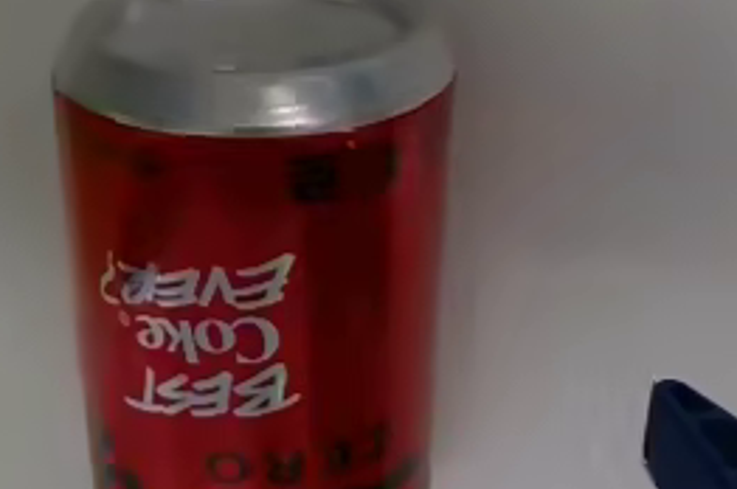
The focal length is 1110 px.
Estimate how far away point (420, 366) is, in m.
0.15
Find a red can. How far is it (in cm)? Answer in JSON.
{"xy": [254, 344], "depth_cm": 13.6}
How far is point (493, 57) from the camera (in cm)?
16.5
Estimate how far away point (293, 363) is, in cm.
13.7
